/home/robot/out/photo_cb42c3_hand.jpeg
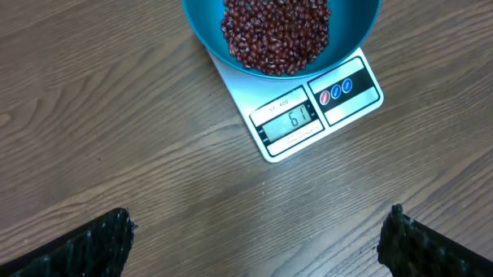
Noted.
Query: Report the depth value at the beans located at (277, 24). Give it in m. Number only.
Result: 0.273
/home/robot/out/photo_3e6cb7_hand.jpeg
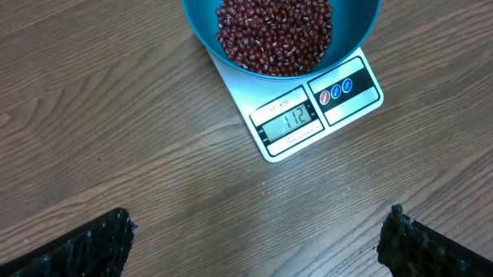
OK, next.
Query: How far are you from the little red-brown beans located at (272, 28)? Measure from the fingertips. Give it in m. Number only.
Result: 0.215
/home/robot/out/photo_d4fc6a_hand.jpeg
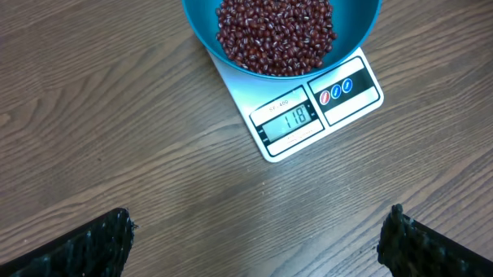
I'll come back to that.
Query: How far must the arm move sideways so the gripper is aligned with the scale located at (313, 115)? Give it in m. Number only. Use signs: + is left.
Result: -0.058
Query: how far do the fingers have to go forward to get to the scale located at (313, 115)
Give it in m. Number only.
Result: 0.199
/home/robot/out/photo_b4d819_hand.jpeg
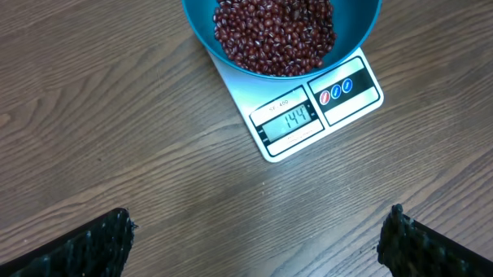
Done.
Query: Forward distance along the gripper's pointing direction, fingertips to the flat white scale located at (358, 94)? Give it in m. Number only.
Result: 0.212
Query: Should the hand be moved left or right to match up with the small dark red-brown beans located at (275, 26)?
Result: right
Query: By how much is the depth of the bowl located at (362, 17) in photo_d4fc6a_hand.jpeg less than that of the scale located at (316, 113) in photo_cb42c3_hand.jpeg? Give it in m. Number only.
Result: 0.052
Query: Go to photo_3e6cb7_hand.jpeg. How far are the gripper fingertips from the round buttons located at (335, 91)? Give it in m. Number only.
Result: 0.228
